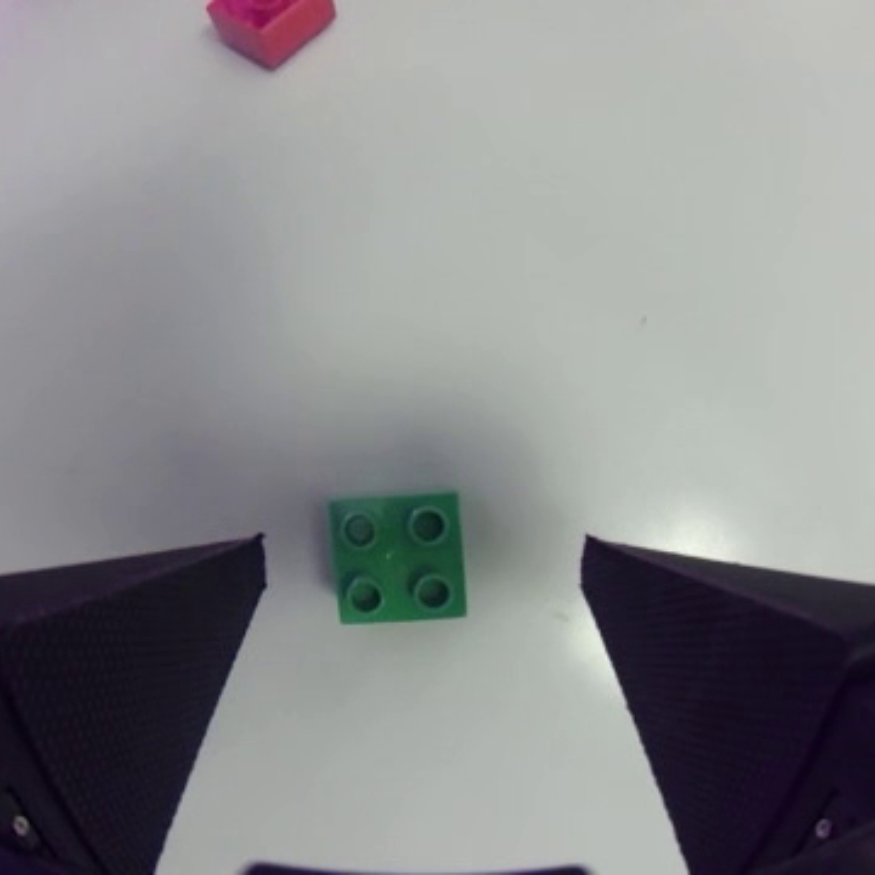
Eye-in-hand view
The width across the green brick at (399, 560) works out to thirty-two millimetres.
